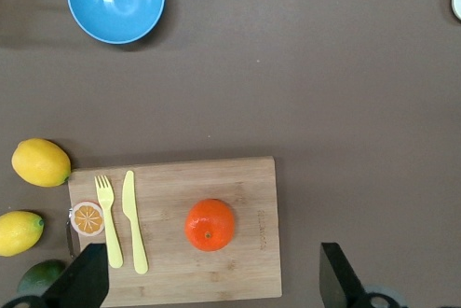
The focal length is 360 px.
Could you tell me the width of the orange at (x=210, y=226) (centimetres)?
roughly 7.4 centimetres

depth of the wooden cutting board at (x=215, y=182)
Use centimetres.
roughly 56.9 centimetres

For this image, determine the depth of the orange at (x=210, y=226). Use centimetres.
roughly 51.7 centimetres

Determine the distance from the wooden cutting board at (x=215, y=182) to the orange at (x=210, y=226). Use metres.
roughly 0.074 metres

